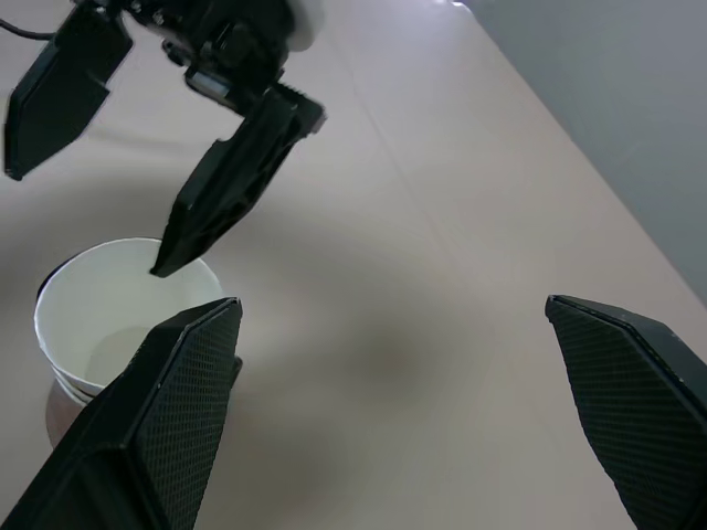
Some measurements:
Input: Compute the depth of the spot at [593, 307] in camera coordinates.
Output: It's 8.8 centimetres away.
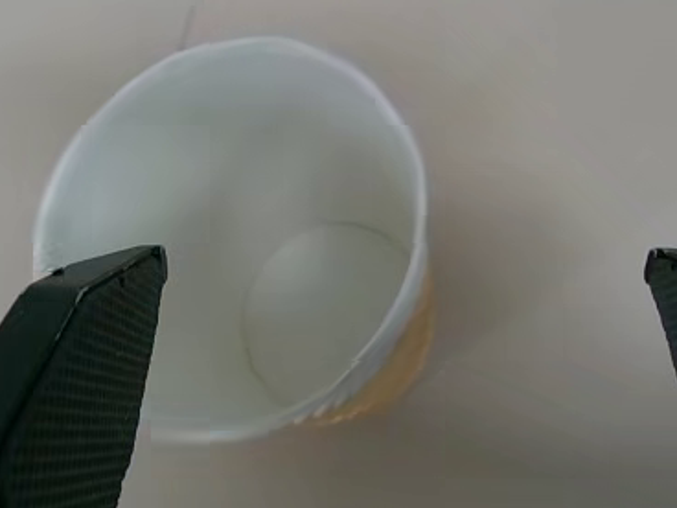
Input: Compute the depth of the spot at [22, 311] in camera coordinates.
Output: It's 7.4 centimetres away.
